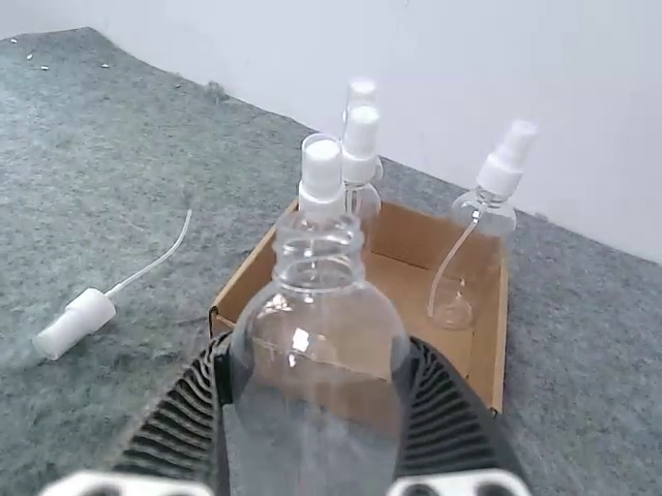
camera range to point (631, 285):
40.6 centimetres
est. distance point (628, 177) to point (590, 66):
10.4 centimetres
point (82, 220) depth estimate:
36.5 centimetres
additional distance point (590, 66) beyond point (198, 333):
8.5 centimetres
3D distance between point (198, 333) and point (631, 285):
36.0 centimetres
viewer distance to point (484, 68):
42.2 centimetres
